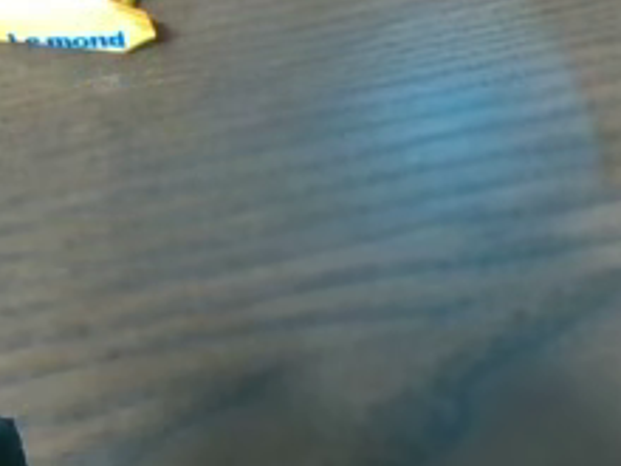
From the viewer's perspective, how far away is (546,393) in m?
0.19

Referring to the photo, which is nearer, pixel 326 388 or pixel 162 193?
pixel 326 388

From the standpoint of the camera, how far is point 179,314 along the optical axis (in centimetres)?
20.5

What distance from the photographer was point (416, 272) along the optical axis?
0.20 m

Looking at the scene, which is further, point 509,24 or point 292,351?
point 509,24

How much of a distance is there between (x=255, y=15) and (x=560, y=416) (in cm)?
12.5

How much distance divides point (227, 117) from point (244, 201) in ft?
0.08

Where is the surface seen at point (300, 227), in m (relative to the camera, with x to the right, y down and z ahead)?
(-0.002, -0.002, 0.210)

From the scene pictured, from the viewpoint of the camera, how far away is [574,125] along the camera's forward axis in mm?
213

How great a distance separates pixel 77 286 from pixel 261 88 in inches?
2.47

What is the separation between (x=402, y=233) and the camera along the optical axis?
207 mm

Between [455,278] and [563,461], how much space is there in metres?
0.04

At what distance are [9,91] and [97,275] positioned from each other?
0.187 feet

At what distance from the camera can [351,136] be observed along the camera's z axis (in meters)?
0.22

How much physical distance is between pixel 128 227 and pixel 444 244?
0.234 ft

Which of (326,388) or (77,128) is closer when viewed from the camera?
(326,388)

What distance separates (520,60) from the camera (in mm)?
223

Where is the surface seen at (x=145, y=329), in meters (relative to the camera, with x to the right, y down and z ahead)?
(-0.034, 0.020, 0.204)

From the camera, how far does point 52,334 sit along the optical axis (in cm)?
20.6

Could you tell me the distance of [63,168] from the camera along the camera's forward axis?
0.22 m

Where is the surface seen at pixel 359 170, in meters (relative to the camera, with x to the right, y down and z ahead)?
(0.012, -0.015, 0.215)
